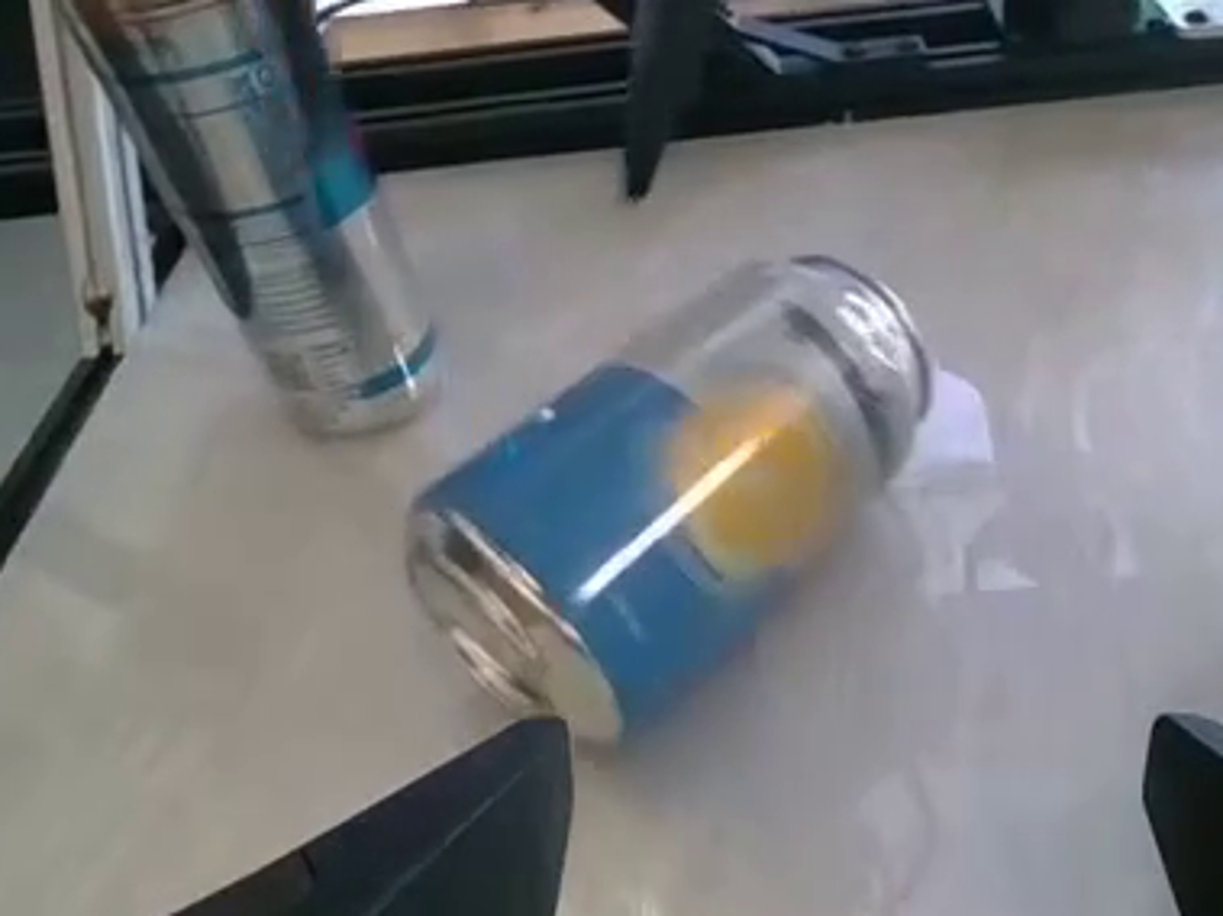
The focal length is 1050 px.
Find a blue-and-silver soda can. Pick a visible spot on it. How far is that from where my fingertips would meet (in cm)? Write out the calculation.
Where the fingertips would meet: at (872, 758), depth ≈ 10.9 cm
Blue-and-silver soda can: at (214, 66), depth ≈ 24.2 cm
Forward = object depth - fingertip depth = 24.2 - 10.9 = 13.3 cm
Right of the fingertips ≈ -14.1 cm
Down from the fingertips ≈ -13.9 cm
Straight-line distance = √(forward² + right² + down²) = √(13.3² + (-14.1)² + (-13.9)²) = 23.9 cm
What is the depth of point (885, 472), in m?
0.252
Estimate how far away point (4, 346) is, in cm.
38.0
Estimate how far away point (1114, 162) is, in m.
0.398
